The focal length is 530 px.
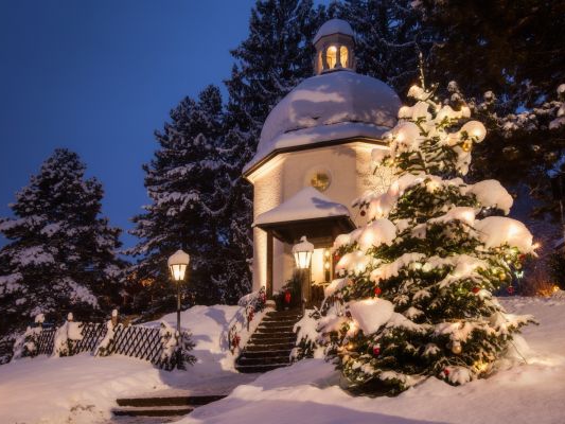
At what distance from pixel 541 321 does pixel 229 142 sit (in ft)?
86.1

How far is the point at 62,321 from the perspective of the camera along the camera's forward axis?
83.5 ft

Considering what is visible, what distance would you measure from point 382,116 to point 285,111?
4.17 meters

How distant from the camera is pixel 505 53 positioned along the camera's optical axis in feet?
37.9

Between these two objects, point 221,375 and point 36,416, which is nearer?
point 36,416

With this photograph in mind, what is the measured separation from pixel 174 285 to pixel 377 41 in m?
21.4

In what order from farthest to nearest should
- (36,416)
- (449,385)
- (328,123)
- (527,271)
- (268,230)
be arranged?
1. (527,271)
2. (328,123)
3. (268,230)
4. (36,416)
5. (449,385)

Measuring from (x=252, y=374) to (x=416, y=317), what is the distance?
810cm

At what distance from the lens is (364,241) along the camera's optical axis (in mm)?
6965

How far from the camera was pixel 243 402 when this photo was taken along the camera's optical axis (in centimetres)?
805

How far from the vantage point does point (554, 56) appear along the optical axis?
40.5 ft

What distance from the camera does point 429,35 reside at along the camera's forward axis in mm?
35165

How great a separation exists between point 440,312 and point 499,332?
0.77 meters

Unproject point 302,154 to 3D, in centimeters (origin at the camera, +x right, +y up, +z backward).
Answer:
(82, 234, -2160)

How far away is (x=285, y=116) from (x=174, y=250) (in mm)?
12726

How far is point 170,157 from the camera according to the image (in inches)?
1352

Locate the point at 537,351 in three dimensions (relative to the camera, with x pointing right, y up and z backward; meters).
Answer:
(3.48, -1.90, -7.22)

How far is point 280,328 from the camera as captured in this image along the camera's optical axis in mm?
16160

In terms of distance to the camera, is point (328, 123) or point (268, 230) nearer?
point (268, 230)

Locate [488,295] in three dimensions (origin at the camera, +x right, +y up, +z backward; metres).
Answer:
(2.66, -1.08, -6.86)

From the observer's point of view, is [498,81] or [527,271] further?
[527,271]

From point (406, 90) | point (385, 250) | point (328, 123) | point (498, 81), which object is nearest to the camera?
point (385, 250)

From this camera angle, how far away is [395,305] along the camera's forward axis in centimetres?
704
